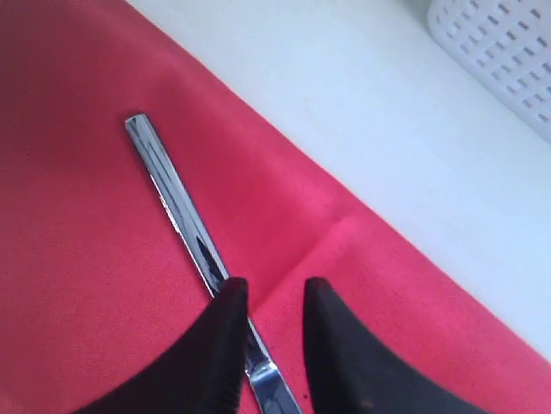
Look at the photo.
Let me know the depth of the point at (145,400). 2.5 in
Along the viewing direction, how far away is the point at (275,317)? 6.4 in
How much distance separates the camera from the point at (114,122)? 6.6 in
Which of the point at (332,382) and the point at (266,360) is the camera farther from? the point at (266,360)
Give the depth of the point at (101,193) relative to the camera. 6.4 in
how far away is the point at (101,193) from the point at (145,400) 4.5 in
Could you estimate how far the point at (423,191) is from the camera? 6.9 in
